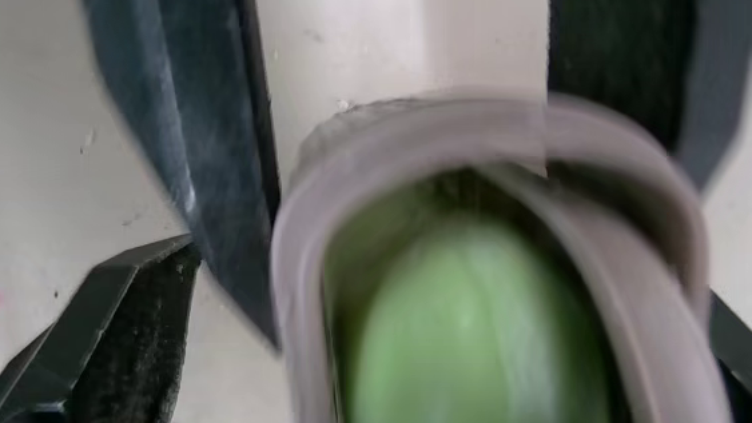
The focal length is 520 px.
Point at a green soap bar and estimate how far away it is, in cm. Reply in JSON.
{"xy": [477, 399], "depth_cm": 5.2}
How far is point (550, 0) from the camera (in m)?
0.08
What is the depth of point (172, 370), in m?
0.08
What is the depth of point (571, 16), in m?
0.07
